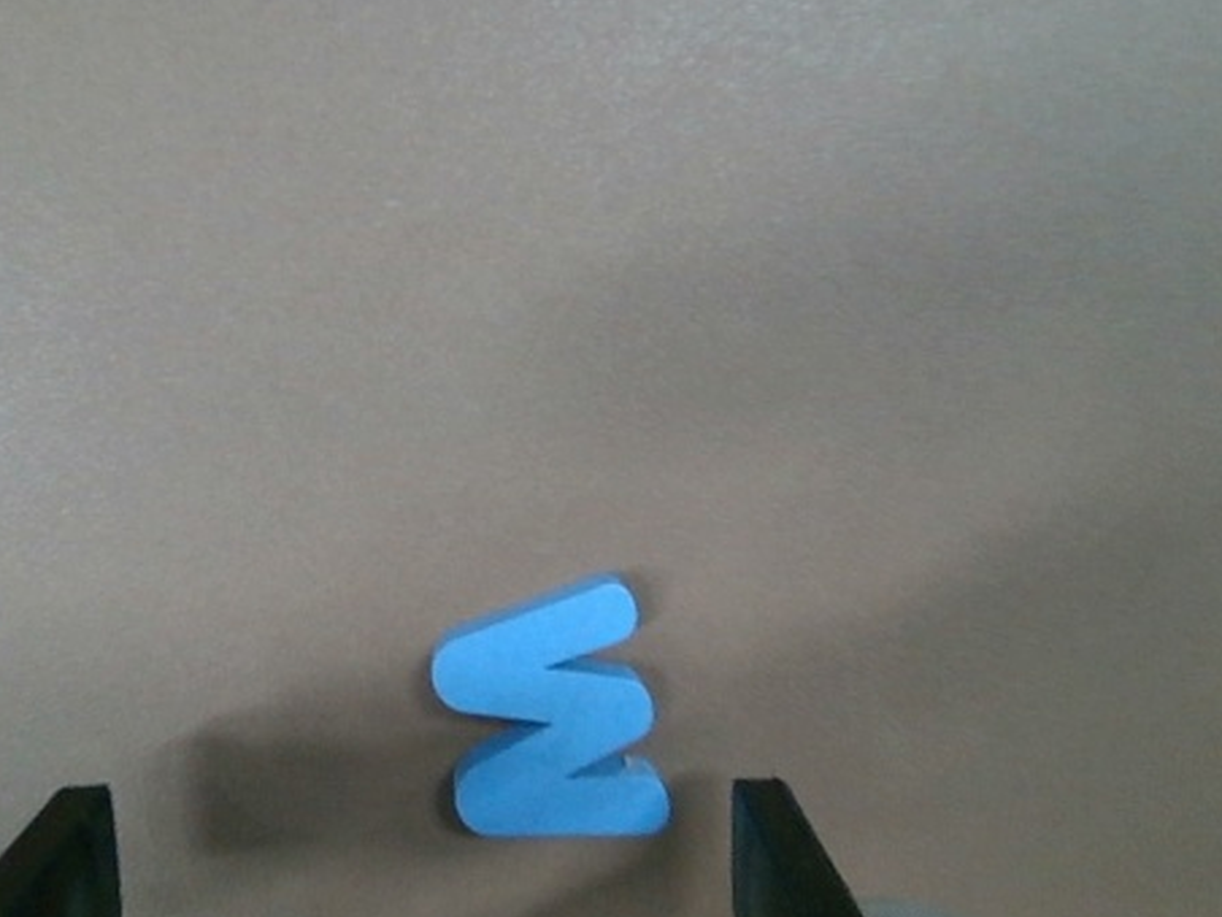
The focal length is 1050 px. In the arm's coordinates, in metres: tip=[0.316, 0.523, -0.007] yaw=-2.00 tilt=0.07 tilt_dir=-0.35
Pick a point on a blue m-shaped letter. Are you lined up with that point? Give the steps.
Blue m-shaped letter: at (558, 774)
Going straight down, the gripper lands at: (425, 796)
Offset right in the image ≈ 0.021 m
Offset up in the image ≈ 0.005 m
Image right, in the arm's axes = (cos(yaw), sin(yaw)) = (cos(-2.00), sin(-2.00)) = (-0.416, -0.909)
Image up, in the arm's axes = (-sin(yaw), cos(yaw)) = (0.909, -0.416)
Move = offset right · image right + offset up · image up = 0.021 · (-0.416, -0.909) + 0.005 · (0.909, -0.416) = (-0.004, -0.021) m
Target = tip + move = (0.316, 0.523) + (-0.004, -0.021) = (0.312, 0.502) m
Distance to move = √((-0.004)² + (-0.021)²) = 0.021 m
Lined up (within 0.02 m)? 0.021 ≥ 0.02, so no
